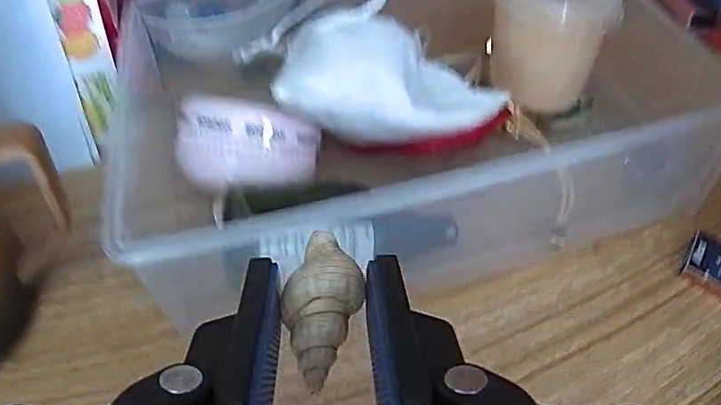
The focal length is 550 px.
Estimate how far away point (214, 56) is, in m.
0.30
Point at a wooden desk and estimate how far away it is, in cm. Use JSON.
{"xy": [552, 362], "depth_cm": 19.2}
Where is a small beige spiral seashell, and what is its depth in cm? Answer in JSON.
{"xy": [320, 318], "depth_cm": 11.0}
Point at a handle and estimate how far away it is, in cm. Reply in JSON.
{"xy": [10, 145], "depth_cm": 16.5}
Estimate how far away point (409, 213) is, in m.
0.17
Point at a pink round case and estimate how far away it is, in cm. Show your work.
Position in the image: (247, 138)
Edges: (175, 142), (318, 154)
Size in the image = √((318 − 175)² + (154 − 142)²) = 144 px
Physical size ≈ 5.8 cm
Depth = focal length × physical size / size in the image = 550 × 5.8 / 144 = 22.2 cm
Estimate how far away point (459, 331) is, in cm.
20.7
